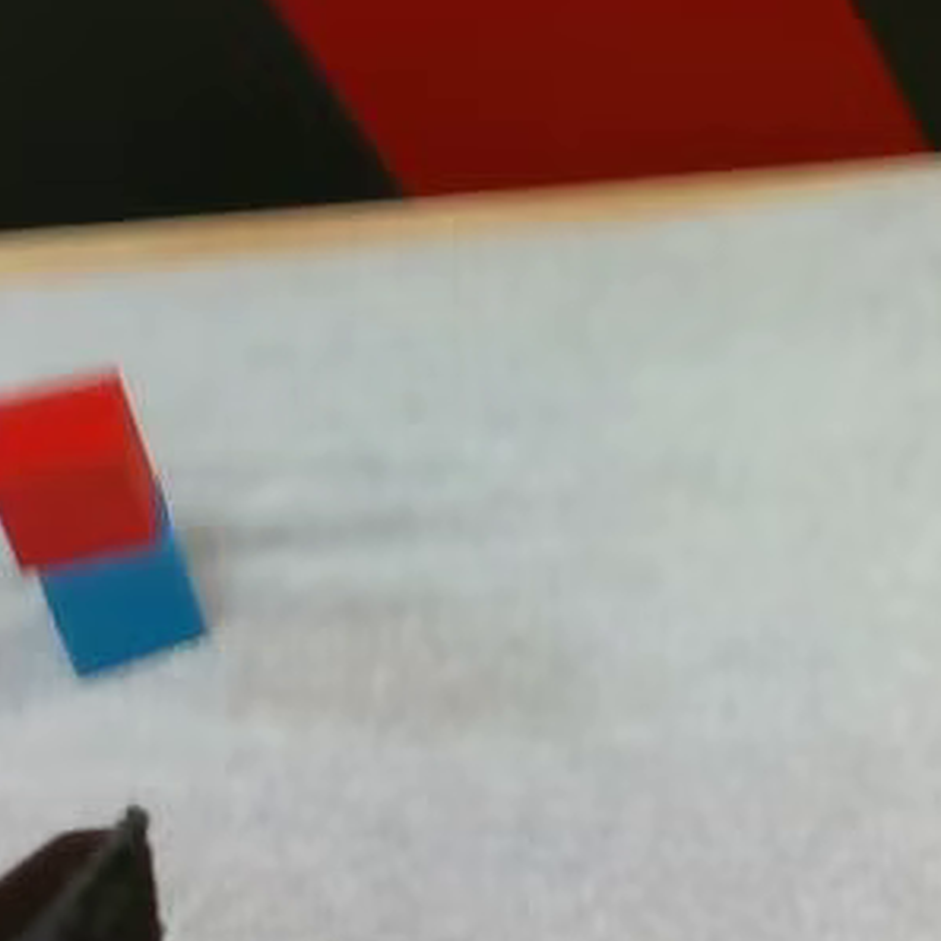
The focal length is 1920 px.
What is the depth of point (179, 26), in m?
1.059
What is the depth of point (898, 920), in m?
0.477
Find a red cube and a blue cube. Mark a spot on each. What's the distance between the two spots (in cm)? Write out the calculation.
Red cube: pixel (71, 483), depth ≈ 53.5 cm
Blue cube: pixel (118, 609), depth ≈ 56.8 cm
Gap across the image ≈ 3.9 cm
Depth gap = 56.8 - 53.5 = 3.3 cm
Straight-line distance = √(gap across the image² + depth gap²) = √(3.9² + 3.3²) = 5.1 cm
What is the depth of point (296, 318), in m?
0.731
